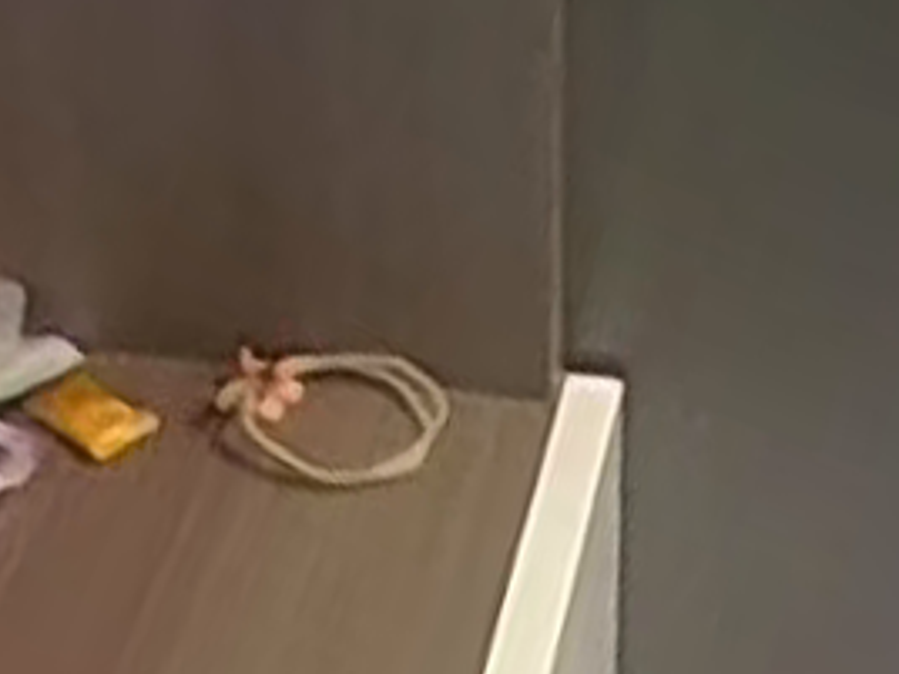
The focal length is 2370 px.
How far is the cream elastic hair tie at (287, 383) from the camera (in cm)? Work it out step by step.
Edges: (211, 405), (450, 415)
True span ≈ 7.6 cm
Apparent span = √((450 - 211)² + (415 - 405)²) = 239 px
Depth = focal length × true span / apparent span = 2370 × 7.6 / 239 = 75.4 cm
